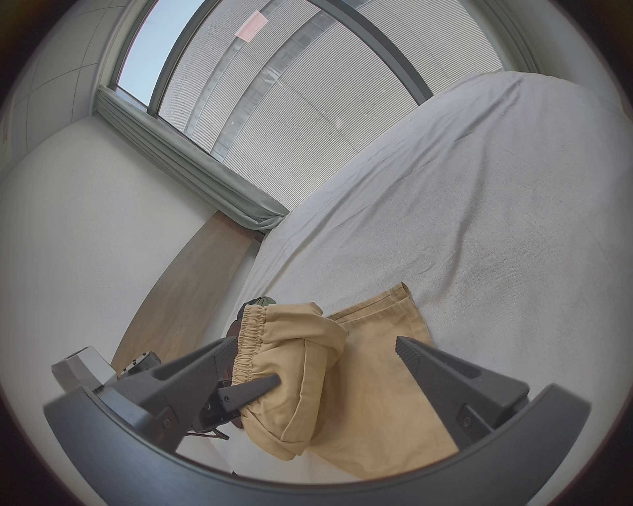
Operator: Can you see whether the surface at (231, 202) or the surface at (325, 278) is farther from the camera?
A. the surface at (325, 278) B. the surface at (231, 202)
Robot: B.
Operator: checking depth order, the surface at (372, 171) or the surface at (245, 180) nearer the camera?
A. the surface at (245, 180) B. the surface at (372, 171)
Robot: B.
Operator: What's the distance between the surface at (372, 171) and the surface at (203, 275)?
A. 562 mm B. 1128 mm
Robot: B.
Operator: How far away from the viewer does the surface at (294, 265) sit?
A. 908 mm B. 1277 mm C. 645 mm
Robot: C.
